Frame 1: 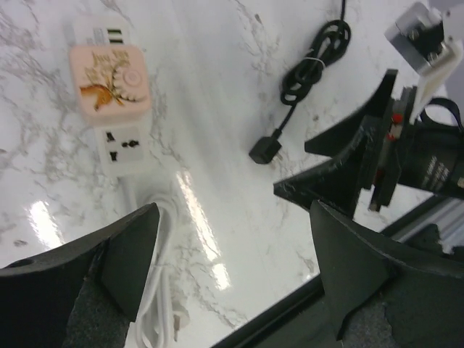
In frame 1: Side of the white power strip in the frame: left.
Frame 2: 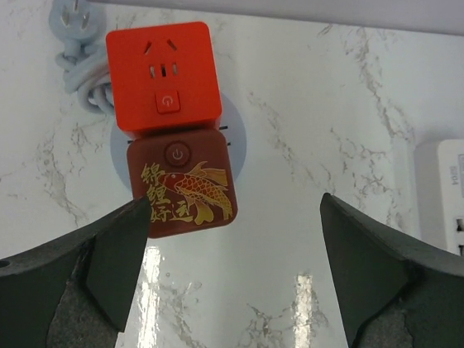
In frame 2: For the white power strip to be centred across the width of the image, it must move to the left.
